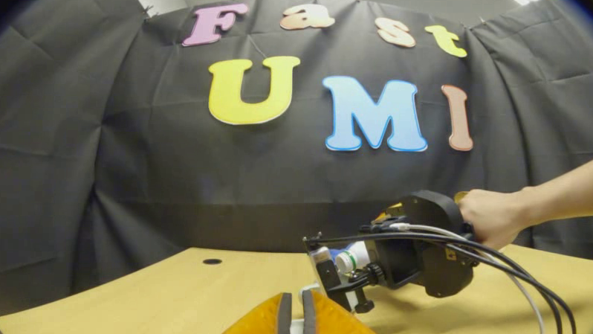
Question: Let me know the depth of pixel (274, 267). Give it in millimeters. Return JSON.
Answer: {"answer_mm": 604}

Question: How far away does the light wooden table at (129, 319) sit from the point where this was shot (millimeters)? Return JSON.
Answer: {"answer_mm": 244}

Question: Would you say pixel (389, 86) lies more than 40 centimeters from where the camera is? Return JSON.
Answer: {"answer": true}

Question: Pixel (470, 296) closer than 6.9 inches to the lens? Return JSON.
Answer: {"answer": false}

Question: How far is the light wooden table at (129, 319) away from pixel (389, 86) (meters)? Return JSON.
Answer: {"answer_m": 1.035}

